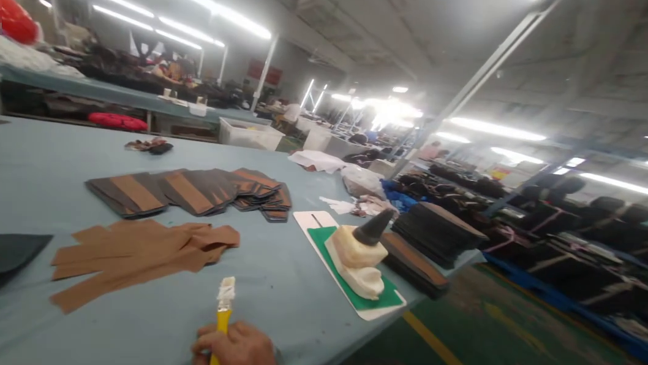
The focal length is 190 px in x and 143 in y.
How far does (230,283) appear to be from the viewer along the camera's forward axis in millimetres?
315

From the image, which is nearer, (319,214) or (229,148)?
(319,214)

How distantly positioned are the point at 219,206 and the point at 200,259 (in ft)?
0.73

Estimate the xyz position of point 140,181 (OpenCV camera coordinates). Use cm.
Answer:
(-54.8, -0.3, 50.5)

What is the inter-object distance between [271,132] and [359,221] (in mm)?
1990

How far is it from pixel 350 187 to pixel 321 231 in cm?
49.1

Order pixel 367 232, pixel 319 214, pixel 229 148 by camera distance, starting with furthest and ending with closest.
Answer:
pixel 229 148 → pixel 319 214 → pixel 367 232

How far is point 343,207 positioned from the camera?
881mm

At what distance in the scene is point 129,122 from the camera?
1454 millimetres

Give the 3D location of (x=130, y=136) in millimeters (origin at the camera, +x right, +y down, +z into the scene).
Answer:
(-899, -282, 773)

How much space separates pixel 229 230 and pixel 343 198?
24.90 inches

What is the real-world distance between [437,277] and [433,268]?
36mm

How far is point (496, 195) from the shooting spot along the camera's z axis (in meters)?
3.42

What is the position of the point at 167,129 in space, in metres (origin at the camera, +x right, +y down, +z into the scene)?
(-2.172, -0.984, 2.388)

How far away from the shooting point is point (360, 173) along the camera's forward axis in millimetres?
1133

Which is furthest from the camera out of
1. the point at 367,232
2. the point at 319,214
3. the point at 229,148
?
the point at 229,148

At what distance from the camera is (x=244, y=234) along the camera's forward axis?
51.8 centimetres

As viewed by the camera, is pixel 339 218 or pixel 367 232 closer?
pixel 367 232

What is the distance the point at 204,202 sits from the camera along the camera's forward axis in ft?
1.77

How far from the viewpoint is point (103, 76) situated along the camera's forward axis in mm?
1570

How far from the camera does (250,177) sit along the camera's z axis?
0.70 metres

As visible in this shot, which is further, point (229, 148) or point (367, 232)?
point (229, 148)

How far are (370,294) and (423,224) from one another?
0.45 metres
